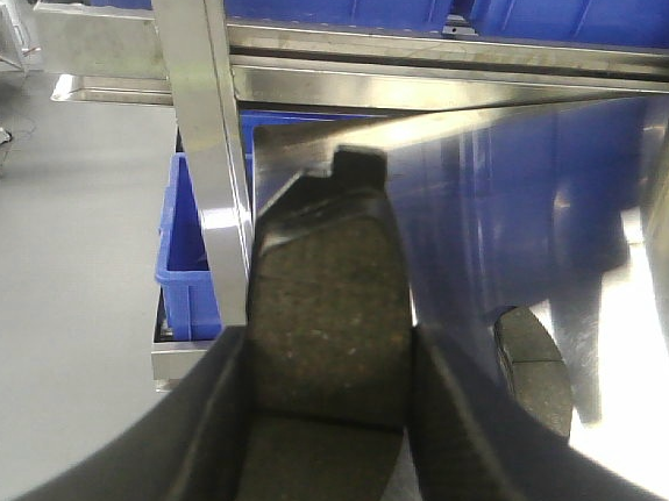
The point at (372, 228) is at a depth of 10.3 cm.
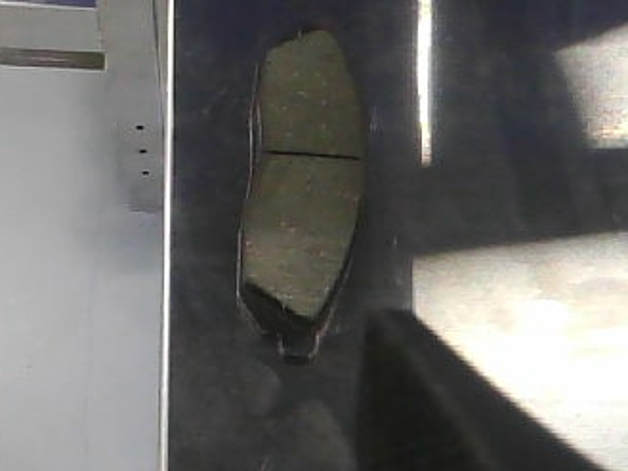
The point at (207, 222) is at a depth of 29.1 cm.
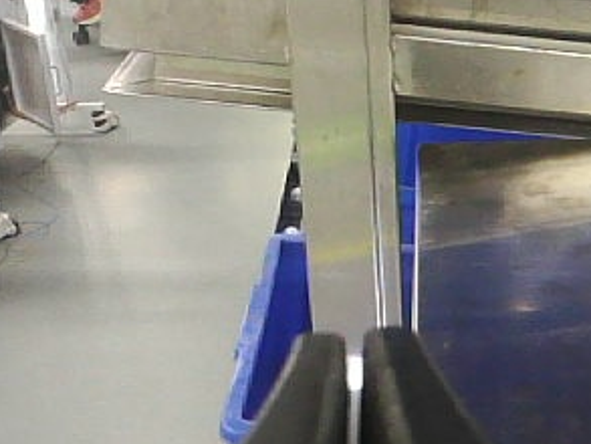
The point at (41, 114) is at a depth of 275.3 cm.
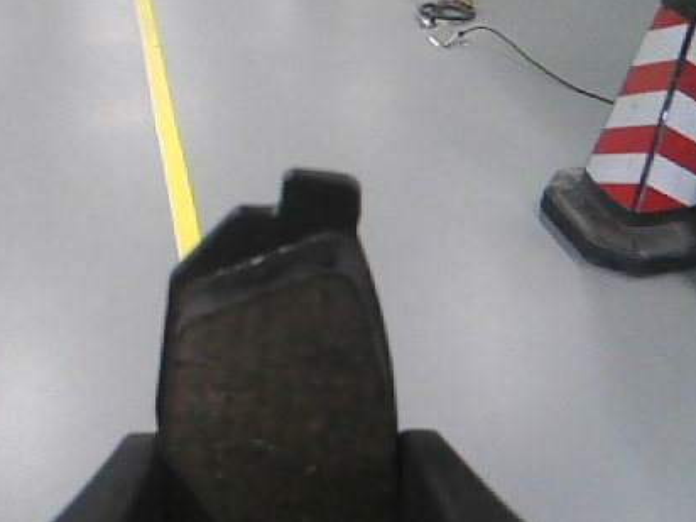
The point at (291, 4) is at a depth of 300.6 cm.
